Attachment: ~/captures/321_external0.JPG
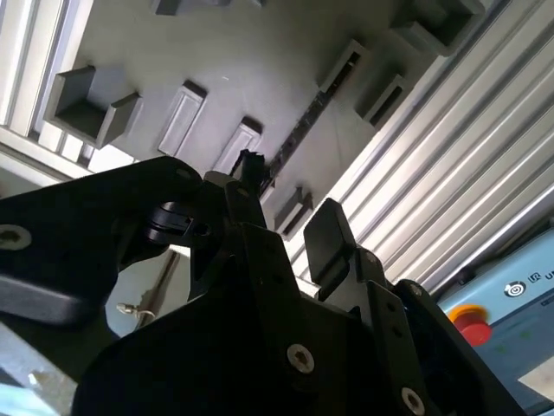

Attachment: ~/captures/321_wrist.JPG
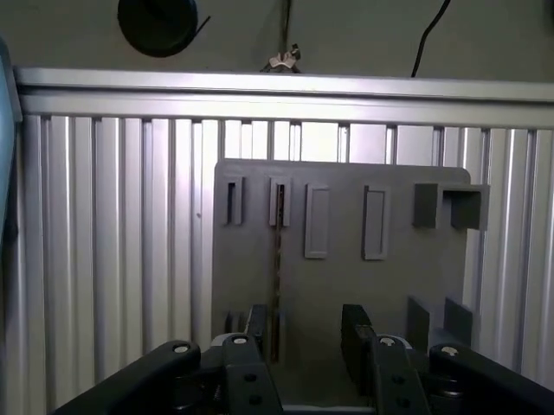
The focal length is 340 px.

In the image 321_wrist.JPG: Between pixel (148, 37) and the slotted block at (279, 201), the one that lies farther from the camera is pixel (148, 37).
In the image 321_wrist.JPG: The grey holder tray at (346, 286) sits 27.6 centimetres from the camera.
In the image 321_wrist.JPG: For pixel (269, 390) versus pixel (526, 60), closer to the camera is pixel (269, 390).
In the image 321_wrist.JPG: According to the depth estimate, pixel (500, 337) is 29.0 centimetres from the camera.
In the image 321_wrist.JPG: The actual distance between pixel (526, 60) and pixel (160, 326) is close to 133.2 centimetres.
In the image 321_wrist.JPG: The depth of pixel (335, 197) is 27.0 centimetres.
